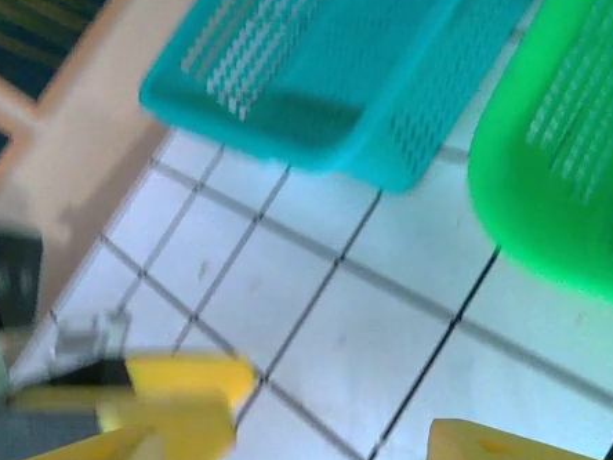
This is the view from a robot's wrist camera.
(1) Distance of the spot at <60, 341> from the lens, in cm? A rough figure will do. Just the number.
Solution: 50
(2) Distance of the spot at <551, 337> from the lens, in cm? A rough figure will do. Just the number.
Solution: 29
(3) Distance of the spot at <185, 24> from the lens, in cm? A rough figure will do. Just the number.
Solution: 46
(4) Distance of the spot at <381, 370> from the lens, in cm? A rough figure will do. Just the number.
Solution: 34
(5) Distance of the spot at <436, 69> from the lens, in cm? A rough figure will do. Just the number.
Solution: 33
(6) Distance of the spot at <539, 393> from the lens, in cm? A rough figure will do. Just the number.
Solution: 28
